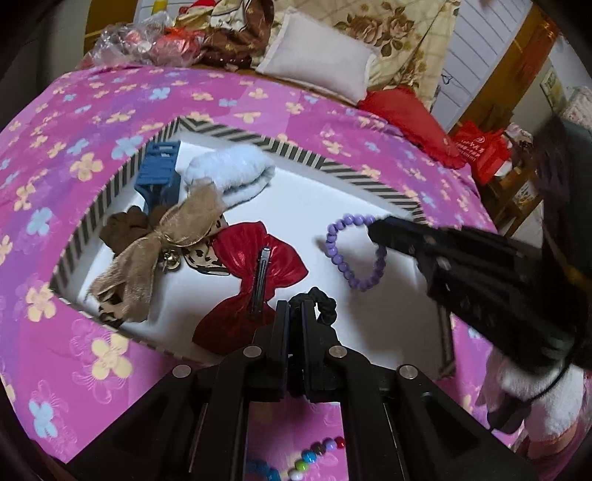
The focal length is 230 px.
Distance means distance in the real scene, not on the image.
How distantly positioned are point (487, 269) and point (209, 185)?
0.179 m

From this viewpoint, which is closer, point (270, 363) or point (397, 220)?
point (270, 363)

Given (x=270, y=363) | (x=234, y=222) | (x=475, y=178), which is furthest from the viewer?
(x=475, y=178)

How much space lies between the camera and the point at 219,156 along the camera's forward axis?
0.187 m

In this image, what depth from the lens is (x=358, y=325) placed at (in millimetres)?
188

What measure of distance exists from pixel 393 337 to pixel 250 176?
0.667ft

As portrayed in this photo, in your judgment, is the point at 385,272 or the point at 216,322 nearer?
the point at 216,322

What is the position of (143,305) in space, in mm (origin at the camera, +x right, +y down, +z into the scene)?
(-89, 33, 108)

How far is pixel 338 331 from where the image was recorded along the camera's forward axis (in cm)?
17.8

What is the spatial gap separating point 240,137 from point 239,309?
190 millimetres

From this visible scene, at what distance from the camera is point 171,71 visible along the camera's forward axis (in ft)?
1.217

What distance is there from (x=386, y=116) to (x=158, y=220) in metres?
0.722

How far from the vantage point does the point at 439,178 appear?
1.609ft

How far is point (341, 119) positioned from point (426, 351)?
41.6 centimetres

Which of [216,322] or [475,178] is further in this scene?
[475,178]

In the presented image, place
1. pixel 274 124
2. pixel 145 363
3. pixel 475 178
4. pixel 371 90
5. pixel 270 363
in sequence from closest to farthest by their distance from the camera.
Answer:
pixel 270 363 < pixel 145 363 < pixel 274 124 < pixel 371 90 < pixel 475 178

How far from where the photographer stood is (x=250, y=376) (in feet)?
0.210

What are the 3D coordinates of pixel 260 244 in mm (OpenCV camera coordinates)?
(-28, -3, 177)

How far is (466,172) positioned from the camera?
0.611m

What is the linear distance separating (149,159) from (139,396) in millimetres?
176

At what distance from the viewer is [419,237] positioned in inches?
4.85

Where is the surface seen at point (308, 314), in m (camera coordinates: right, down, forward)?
(0.005, 0.029, 0.097)

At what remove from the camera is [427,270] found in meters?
0.101
